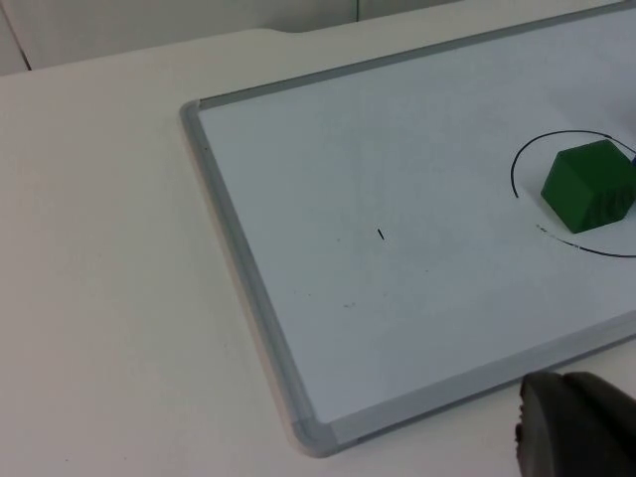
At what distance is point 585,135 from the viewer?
58.5 cm

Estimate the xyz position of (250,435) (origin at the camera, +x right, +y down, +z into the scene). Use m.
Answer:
(-0.046, 0.121, 0.397)

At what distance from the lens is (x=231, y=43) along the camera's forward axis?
0.71 m

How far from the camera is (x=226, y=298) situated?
0.47 m

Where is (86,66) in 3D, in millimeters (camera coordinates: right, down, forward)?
(-260, -203, 681)

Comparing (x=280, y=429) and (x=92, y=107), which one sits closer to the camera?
(x=280, y=429)

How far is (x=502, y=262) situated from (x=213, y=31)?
455mm

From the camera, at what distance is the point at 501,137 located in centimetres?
58.4

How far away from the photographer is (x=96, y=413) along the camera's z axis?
1.340 feet

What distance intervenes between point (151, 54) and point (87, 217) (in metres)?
0.26

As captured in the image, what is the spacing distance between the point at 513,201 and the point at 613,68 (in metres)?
0.25

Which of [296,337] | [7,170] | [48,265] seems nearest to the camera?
[296,337]

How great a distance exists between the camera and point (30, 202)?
1.776 ft

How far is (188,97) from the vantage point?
0.64 m

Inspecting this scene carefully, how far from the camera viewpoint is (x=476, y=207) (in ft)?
1.72

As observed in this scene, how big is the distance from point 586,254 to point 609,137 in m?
0.16

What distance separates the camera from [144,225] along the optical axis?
52.1 cm

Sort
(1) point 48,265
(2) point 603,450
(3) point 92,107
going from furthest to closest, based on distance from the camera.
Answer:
(3) point 92,107 → (1) point 48,265 → (2) point 603,450

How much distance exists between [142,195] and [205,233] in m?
0.08

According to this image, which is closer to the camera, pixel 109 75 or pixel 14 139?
pixel 14 139

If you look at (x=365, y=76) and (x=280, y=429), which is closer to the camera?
(x=280, y=429)

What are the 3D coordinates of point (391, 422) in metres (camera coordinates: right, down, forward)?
(0.045, 0.114, 0.400)

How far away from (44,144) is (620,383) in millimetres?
537
